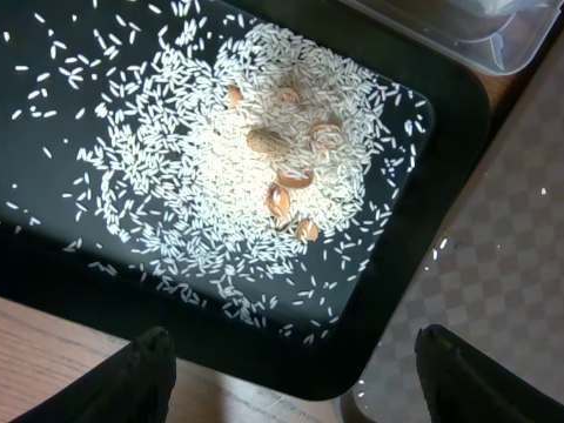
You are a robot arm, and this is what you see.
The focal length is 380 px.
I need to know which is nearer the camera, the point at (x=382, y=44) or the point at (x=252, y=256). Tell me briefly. The point at (x=382, y=44), by the look of it.
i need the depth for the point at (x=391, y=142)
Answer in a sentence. The point at (x=391, y=142) sits about 21.4 cm away.
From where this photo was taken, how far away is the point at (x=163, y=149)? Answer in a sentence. It's 21.2 cm away.
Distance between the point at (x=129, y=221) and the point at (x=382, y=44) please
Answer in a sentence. I get 16.6 cm.
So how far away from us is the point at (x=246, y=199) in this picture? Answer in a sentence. It's about 21.6 cm away.
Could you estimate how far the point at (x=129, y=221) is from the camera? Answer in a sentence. It's about 22.1 cm away.
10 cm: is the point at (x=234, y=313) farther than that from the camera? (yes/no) Yes.
